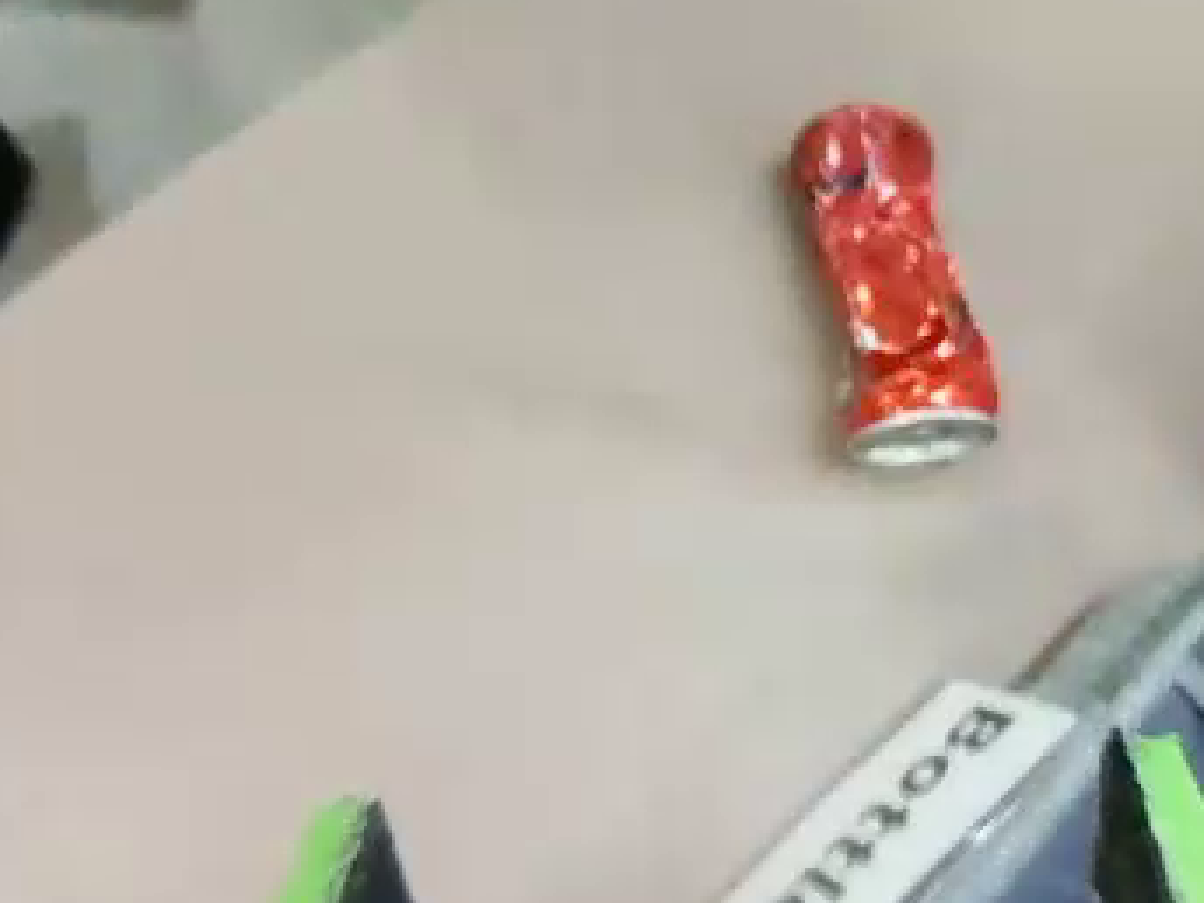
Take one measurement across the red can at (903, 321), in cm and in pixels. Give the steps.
Real size ≈ 12.7 cm
Endpoints: (860, 106), (932, 463)
Size in pixels = sqrt((932 - 860)^2 + (463 - 106)^2) = 364 px
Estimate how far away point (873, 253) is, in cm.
42.2
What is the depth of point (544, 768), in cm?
39.2
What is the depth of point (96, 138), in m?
1.361
